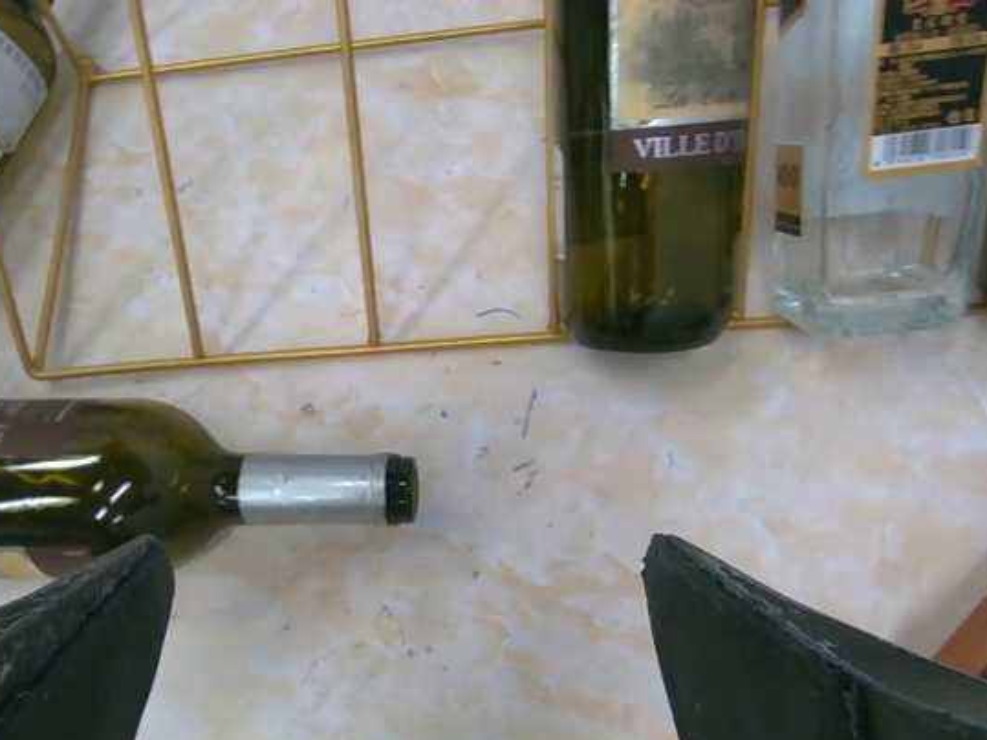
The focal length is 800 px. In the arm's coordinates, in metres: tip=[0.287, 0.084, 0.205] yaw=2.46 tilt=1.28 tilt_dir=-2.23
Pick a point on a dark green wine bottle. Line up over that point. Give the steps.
Dark green wine bottle: at (658, 54)
Spot straight below the gripper: (442, 680)
Gap right in the picture ≈ 0.081 m
Gap up in the picture ≈ 0.197 m
Picture right, in the arm's axes = (cos(yaw), sin(yaw)) = (cos(2.46), sin(2.46)) = (-0.777, 0.630)
Picture up, in the arm's axes = (-sin(yaw), cos(yaw)) = (-0.630, -0.777)
Move = gap right · picture right + gap up · picture up = 0.081 · (-0.777, 0.630) + 0.197 · (-0.630, -0.777) = (-0.187, -0.102) m
New position = tip + move = (0.287, 0.084) + (-0.187, -0.102) = (0.100, -0.018) m
Length of the move = √((-0.187)² + (-0.102)²) = 0.213 m
Lined up before moving (within 0.02 m)? 0.213 ≥ 0.02, so no
